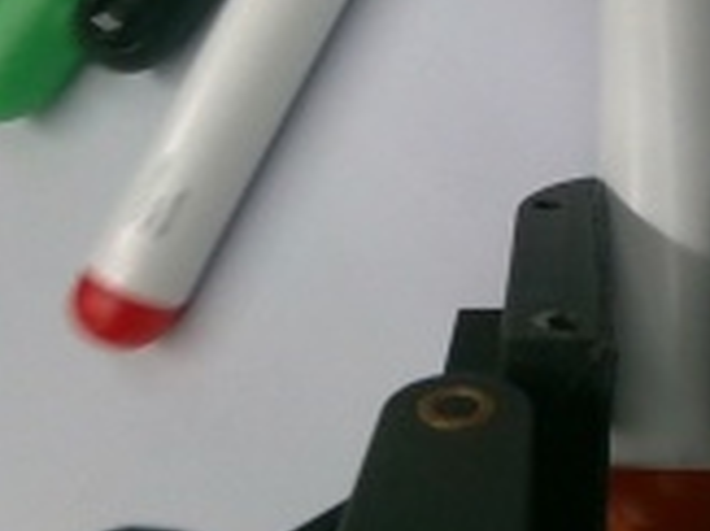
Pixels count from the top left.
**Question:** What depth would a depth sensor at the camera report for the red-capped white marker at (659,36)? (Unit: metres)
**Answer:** 0.089

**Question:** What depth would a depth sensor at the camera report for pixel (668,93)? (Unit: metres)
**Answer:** 0.088

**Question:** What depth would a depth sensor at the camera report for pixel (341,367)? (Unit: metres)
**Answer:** 0.140

